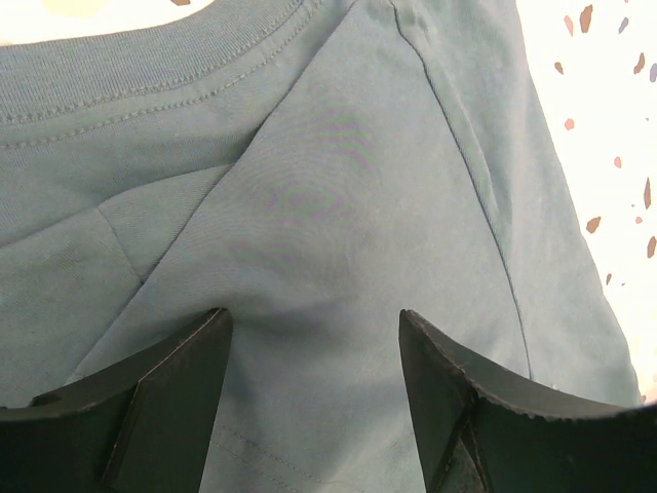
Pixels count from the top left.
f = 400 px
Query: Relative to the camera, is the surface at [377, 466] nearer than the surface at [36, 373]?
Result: Nope.
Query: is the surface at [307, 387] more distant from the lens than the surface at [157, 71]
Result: Yep.
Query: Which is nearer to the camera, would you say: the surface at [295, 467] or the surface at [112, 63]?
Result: The surface at [112, 63].
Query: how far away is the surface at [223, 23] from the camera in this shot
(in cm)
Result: 14.5 centimeters.
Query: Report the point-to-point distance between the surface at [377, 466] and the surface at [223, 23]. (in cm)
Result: 20.8 centimeters.
